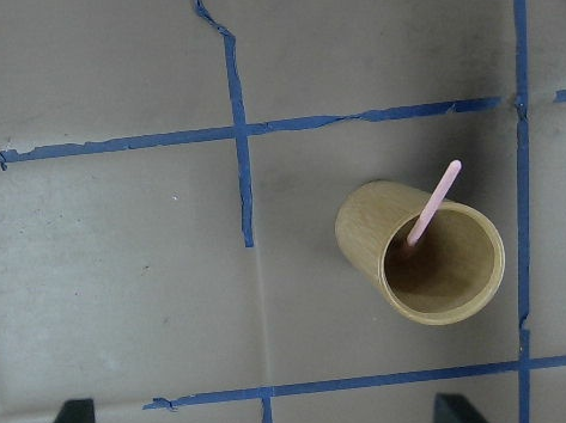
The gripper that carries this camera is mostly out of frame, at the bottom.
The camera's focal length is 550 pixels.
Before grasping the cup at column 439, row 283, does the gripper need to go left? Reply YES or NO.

NO.

